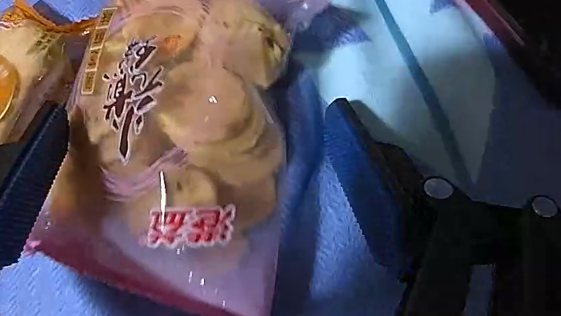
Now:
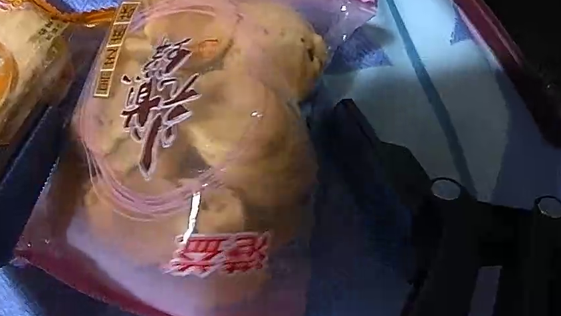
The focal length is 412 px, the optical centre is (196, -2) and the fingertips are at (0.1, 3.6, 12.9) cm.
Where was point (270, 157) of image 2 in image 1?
[234, 138]
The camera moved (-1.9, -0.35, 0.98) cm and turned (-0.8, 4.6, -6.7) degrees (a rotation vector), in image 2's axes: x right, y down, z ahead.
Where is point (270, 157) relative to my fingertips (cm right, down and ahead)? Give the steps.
Match in image 1: (234, 138)
Lens distortion: large, but it has little effect on this depth
Without the rotation = (234, 138) rotated by (0.8, -4.6, 6.7) degrees = (185, 133)
Parallax in x = 185 - 270 = -85 px
Pixels from centre = 185 - 196 = -11 px
Depth = (focal length * move right - pixels from centre * move ahead) / parallax = (412 * (-1.9) - (-11) * 0.98) / (-85) = (-782.8 - (-10.78)) / (-85) = -772.02 / (-85) = 9.1 cm
Right of the camera: about 1.7 cm
Down from the camera: about 3.7 cm
From the fingertips = (right, down, depth) - fingertips = (1.7, 3.7, 9.1) - (0.1, 3.6, 12.9) = (1.6, 0.1, -3.8) cm
Between the fingers? maybe
